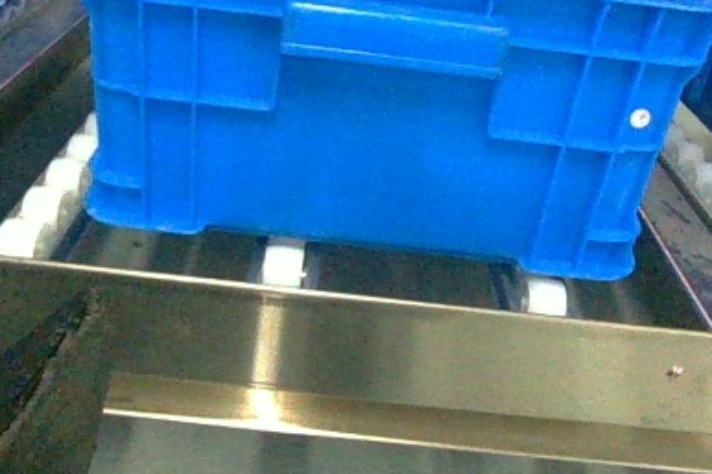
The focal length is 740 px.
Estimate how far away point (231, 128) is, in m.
0.379
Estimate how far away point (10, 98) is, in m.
0.559
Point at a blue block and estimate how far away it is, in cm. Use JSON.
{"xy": [356, 52], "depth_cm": 33.0}
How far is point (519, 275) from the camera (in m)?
0.425
